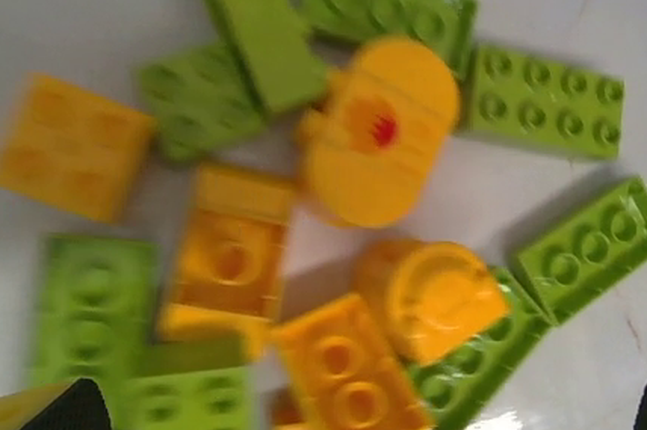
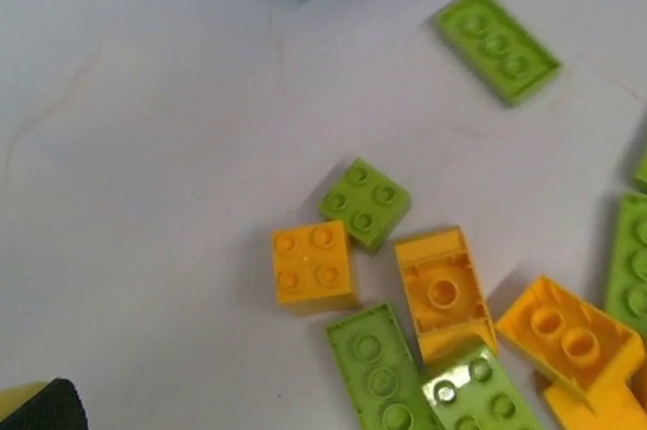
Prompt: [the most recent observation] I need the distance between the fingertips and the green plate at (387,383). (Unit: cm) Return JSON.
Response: {"value_cm": 16.9}

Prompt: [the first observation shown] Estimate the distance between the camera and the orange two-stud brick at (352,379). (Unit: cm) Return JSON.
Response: {"value_cm": 18.5}

